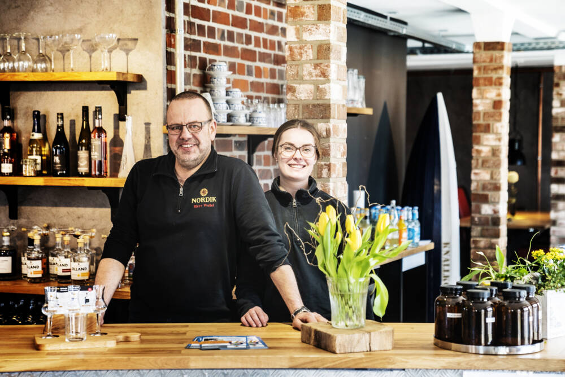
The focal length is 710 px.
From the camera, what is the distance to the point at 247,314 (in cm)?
227

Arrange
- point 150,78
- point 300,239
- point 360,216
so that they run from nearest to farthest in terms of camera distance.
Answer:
1. point 360,216
2. point 300,239
3. point 150,78

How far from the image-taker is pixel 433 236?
18.7ft

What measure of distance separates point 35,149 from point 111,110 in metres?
0.46

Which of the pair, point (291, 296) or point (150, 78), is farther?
point (150, 78)

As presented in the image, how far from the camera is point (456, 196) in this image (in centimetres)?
577

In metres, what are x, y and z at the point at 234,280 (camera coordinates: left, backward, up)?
(0.18, -2.69, -0.35)

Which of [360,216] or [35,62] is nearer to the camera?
[360,216]

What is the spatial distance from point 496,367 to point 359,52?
452 centimetres

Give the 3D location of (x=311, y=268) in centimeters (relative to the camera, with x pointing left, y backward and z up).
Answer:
(-11, -256, -29)

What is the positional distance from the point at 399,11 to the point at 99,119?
332 cm

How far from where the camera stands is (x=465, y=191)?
9.23 m

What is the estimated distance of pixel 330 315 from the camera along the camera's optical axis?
256 centimetres

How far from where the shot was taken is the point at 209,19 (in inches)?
150

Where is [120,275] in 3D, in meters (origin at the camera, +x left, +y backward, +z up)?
(0.59, -2.55, -0.31)

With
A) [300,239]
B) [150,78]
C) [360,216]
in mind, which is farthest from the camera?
[150,78]

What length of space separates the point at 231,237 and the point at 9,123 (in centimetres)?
176

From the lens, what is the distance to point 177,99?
2611 millimetres

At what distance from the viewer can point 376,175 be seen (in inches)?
253

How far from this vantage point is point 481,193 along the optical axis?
18.9 feet

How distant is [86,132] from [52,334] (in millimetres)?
1759

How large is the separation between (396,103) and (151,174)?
4.62m

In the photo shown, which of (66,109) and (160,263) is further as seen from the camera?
(66,109)
